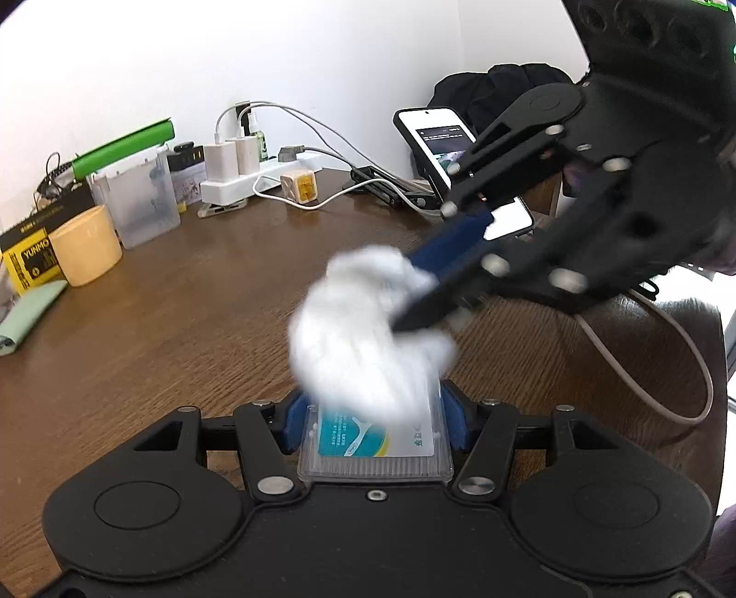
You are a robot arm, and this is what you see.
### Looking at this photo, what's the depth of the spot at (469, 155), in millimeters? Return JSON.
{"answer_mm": 153}

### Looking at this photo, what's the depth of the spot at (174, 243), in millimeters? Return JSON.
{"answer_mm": 367}

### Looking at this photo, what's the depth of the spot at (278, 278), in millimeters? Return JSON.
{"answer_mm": 272}

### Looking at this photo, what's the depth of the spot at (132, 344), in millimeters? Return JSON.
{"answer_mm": 214}

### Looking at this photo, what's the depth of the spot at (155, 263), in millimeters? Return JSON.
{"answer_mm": 330}

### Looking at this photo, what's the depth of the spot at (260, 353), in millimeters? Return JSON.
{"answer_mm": 200}

